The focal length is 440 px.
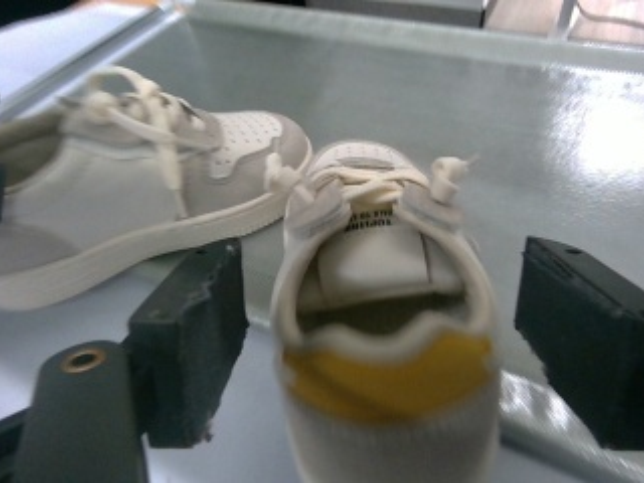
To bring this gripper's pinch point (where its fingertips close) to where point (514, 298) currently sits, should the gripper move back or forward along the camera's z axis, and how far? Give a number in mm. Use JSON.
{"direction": "forward", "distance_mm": 67}

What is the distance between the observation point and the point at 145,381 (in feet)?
0.230

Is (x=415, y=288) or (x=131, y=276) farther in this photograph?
(x=131, y=276)

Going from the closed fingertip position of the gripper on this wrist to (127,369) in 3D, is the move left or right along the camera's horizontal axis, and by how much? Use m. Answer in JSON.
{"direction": "left", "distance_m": 0.042}

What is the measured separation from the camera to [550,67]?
0.280 meters

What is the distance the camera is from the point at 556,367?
0.081 metres

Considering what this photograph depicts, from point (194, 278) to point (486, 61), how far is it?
28.2 centimetres

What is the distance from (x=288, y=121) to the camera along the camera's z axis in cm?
22.2

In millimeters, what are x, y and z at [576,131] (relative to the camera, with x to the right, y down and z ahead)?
(143, -62, 237)

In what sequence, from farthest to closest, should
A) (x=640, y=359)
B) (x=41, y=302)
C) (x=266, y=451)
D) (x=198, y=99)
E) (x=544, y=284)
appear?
(x=198, y=99), (x=41, y=302), (x=266, y=451), (x=544, y=284), (x=640, y=359)

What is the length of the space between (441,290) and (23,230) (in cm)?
16.4

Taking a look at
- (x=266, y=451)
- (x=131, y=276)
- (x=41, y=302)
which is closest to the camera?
(x=266, y=451)

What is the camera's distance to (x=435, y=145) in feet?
0.805

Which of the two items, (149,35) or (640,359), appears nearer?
(640,359)

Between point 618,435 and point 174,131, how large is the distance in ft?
0.582

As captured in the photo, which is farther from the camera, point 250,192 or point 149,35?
point 149,35

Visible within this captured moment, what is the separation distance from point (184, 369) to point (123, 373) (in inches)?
0.40

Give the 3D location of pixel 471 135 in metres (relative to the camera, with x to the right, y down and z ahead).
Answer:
(0.086, -0.061, 0.246)

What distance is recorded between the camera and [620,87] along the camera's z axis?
25.8 cm

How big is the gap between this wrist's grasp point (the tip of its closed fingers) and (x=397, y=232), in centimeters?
2.0

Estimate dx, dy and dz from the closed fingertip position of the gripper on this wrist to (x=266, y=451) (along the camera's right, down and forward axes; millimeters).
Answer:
(-34, 68, 44)

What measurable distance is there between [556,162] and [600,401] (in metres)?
0.188

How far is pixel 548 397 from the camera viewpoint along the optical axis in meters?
0.150

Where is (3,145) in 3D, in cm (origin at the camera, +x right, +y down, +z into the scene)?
(-13.0, -3.9, 18.4)

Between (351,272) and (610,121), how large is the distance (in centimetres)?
23.0

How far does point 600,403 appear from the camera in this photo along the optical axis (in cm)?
6.8

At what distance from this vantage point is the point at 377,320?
0.089 meters
